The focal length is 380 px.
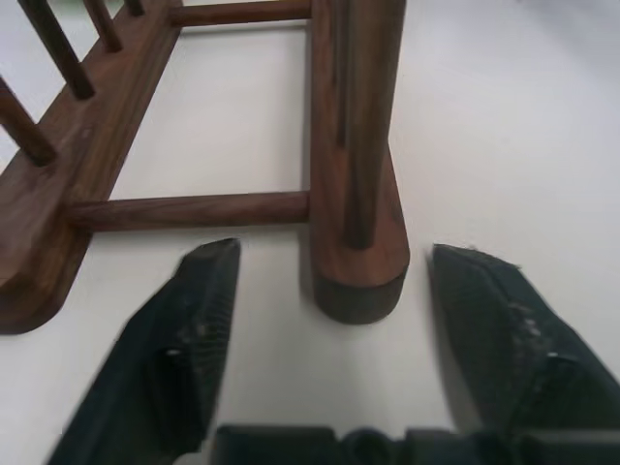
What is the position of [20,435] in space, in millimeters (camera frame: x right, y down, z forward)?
(-64, 45, 85)

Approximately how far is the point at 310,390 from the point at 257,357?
0.015m

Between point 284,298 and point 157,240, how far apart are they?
46 millimetres

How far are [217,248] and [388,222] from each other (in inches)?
1.69

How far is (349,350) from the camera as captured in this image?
0.096 metres

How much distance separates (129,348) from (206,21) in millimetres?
203

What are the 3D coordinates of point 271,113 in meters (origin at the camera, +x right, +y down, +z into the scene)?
(-0.015, -0.050, 0.159)

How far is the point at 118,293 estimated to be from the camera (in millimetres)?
108

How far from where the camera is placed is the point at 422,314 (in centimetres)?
10.0

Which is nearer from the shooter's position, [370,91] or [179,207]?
[370,91]

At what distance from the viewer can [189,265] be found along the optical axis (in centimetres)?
8.3

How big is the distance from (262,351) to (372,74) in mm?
69

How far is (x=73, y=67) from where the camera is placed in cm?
13.3

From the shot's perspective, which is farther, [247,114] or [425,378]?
[247,114]

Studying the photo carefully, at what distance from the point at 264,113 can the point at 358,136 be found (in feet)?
0.329

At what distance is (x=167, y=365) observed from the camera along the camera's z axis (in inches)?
2.44

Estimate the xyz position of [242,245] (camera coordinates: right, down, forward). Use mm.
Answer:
(-20, 3, 115)

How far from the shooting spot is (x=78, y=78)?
13.6 cm

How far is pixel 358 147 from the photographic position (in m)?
0.070

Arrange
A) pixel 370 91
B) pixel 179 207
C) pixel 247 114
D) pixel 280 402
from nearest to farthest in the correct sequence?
pixel 370 91 → pixel 280 402 → pixel 179 207 → pixel 247 114

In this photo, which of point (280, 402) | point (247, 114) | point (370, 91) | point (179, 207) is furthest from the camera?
point (247, 114)

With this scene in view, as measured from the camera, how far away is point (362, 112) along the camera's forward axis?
0.065 metres
